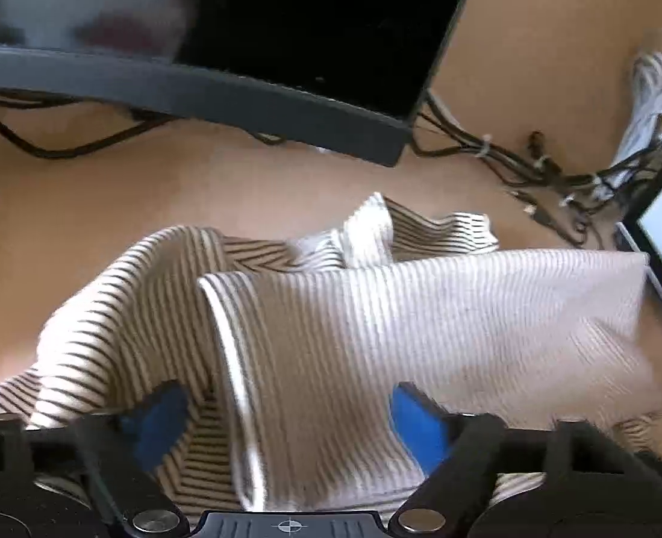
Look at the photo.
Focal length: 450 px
Compute the depth of the tan desk at pixel (58, 220) in camera coordinates.
19 centimeters
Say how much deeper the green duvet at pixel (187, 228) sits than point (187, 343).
no green duvet in this image
Depth to point (284, 95), please.
14 centimeters
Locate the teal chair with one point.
not in the image
Which one's further back, point (415, 287) or point (241, 388)?
point (415, 287)
